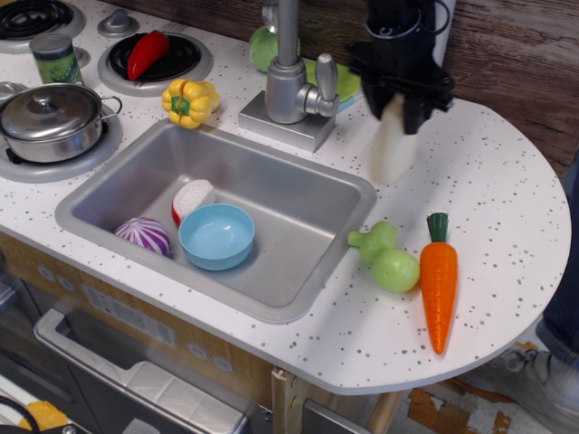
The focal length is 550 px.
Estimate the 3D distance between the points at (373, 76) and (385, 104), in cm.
4.3
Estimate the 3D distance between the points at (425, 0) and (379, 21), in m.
0.035
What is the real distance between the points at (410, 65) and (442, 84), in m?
0.031
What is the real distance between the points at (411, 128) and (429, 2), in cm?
10.6
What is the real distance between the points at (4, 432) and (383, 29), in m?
0.345
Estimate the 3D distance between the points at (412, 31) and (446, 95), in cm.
6.0
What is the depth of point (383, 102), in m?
0.497
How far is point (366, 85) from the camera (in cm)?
47.0
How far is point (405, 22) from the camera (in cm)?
39.3
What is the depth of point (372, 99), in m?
0.482
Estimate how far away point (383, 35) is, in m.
0.399
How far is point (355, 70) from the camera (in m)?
0.483
